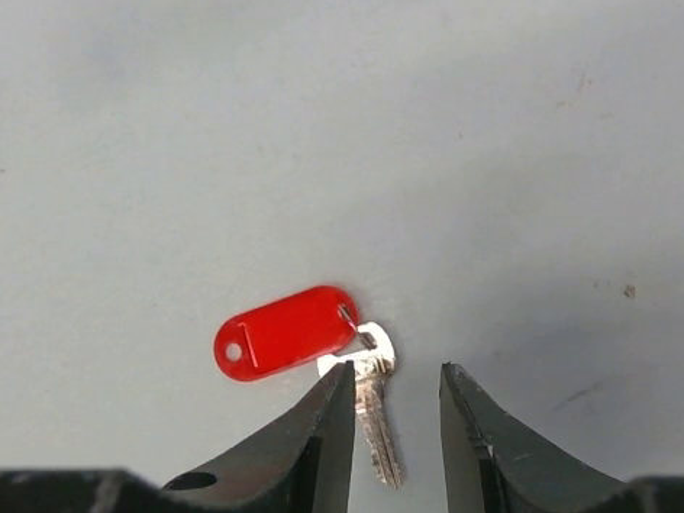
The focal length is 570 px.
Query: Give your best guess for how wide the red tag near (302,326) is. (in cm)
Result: I'd estimate 2.1 cm.
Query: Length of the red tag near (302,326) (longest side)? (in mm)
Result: Best guess, 48 mm.
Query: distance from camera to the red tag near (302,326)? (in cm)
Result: I'd estimate 17.8 cm.
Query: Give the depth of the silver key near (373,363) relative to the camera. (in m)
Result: 0.180 m, roughly.
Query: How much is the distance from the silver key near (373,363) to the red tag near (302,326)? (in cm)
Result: Roughly 2.5 cm.
